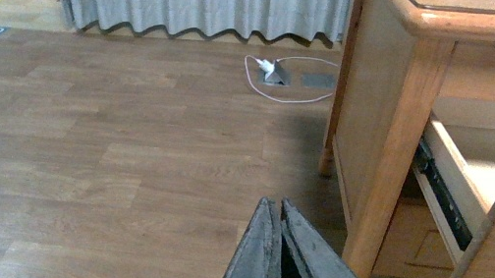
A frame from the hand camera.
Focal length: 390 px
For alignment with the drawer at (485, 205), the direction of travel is right.
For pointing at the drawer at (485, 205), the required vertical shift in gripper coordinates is down.
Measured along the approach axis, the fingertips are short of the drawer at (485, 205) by 18 centimeters.
